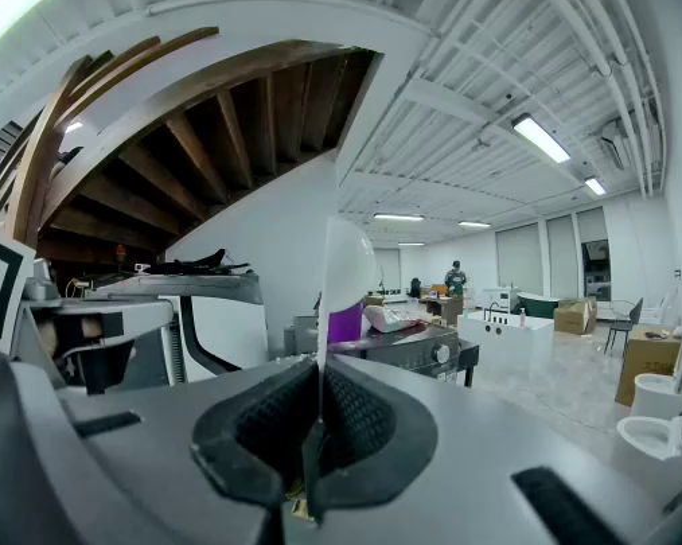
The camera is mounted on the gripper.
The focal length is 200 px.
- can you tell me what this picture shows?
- a wide fisheye view past a gripper's dark fingers into a white room with a wooden staircase, ceiling lights, cardboard boxes, white fixtures and a person standing in the back.
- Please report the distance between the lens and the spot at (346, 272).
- 10.7 centimeters from the camera.
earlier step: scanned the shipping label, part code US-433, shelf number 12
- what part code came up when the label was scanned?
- us-433
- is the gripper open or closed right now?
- it looks closed, or nearly so
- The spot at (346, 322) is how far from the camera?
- 66.6 centimeters or so.
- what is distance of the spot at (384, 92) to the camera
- Somewhere near 114.4 centimeters.
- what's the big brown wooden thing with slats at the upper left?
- it's a wooden staircase seen from underneath.
